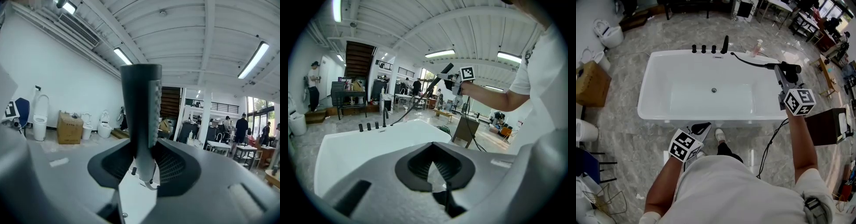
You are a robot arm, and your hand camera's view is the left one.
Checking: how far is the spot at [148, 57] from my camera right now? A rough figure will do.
7 ft
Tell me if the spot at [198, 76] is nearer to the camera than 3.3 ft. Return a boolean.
false
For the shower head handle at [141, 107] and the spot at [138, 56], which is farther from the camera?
the spot at [138, 56]
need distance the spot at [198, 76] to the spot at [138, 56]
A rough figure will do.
7 ft
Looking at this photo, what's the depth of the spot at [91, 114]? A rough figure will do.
9 ft
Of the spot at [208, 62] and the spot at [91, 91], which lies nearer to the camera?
the spot at [208, 62]
